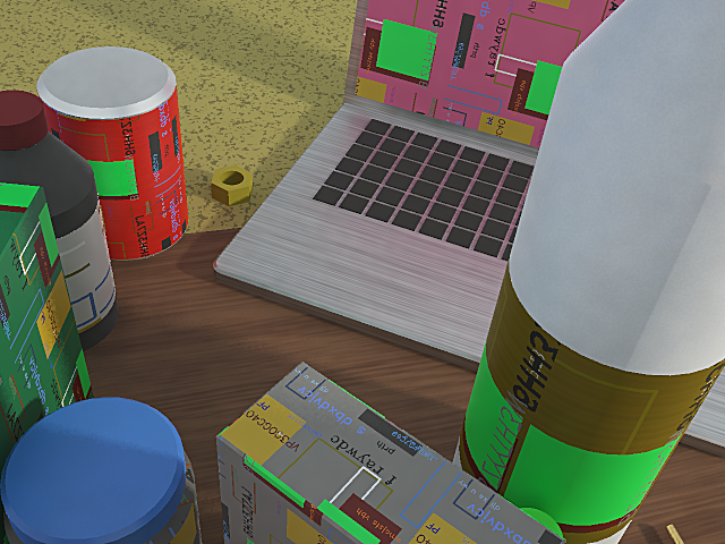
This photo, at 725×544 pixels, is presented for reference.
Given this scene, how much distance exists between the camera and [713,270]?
23.0 cm

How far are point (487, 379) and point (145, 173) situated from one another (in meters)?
0.244

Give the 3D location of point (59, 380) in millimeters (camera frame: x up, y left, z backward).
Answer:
(-46, 128, -345)

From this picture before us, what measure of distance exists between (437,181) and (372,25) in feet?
0.431

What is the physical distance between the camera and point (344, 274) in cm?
49.3

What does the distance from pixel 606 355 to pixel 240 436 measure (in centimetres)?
12.3

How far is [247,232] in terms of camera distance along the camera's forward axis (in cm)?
51.4

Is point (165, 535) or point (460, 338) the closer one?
point (165, 535)

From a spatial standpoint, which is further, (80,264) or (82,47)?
(82,47)

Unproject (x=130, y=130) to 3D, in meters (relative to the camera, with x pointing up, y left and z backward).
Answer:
(0.076, 0.125, -0.439)

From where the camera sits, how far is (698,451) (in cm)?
43.2

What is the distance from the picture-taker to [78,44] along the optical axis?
2.264 feet

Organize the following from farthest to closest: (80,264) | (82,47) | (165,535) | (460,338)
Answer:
(82,47)
(460,338)
(80,264)
(165,535)

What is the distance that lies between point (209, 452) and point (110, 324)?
0.336 ft

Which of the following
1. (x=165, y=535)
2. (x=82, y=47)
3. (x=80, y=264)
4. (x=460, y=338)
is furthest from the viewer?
(x=82, y=47)

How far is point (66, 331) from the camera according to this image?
34.7cm

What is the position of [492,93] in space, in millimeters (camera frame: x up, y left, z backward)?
(132, -96, -590)

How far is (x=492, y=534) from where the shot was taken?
20.2 centimetres

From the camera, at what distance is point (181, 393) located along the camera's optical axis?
0.434m

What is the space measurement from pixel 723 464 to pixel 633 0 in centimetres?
29.5

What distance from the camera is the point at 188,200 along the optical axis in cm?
55.3

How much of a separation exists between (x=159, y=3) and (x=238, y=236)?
0.352 m
